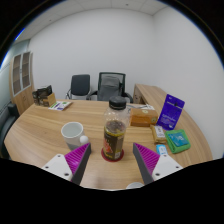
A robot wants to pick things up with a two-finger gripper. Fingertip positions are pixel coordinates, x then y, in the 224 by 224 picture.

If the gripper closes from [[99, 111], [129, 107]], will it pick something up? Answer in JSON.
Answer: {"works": true}

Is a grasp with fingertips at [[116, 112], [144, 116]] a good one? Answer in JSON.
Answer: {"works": false, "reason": "finger_hits_object"}

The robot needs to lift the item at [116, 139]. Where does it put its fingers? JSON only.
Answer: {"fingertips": [[101, 111], [132, 114]]}

